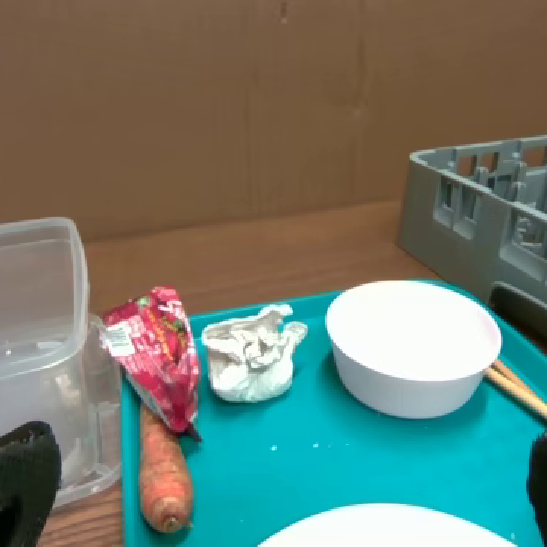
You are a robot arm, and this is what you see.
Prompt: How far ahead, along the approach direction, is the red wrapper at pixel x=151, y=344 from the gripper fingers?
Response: ~9.0in

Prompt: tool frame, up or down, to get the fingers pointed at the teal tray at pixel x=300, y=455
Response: down

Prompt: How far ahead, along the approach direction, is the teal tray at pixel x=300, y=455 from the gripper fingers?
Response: ~6.1in

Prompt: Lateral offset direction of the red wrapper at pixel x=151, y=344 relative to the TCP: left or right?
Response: left

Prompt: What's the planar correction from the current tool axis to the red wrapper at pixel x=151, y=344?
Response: 4.1in to the left, then 5.1in down

